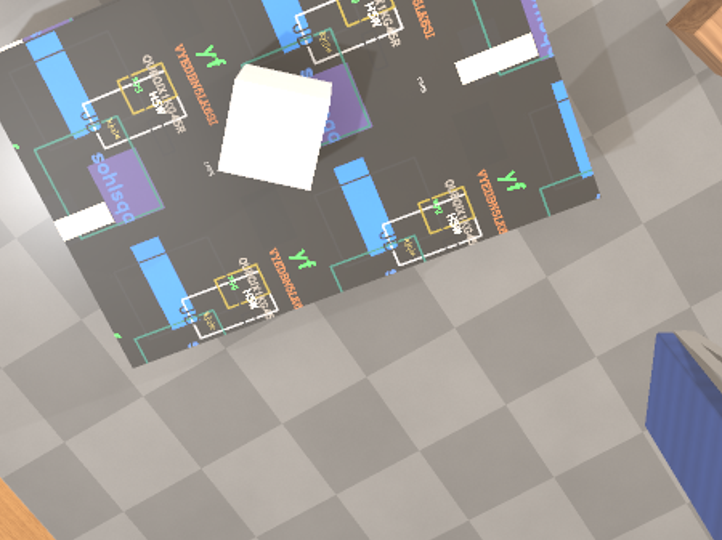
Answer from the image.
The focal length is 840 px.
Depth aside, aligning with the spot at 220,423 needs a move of 4 cm left and 15 cm down.
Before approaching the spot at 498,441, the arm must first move 8 cm right and 16 cm down.
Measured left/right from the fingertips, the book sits 3 cm right.
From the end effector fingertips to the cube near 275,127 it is 15 cm.
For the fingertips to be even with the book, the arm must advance 17 cm.
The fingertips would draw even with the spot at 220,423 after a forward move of 21 cm.
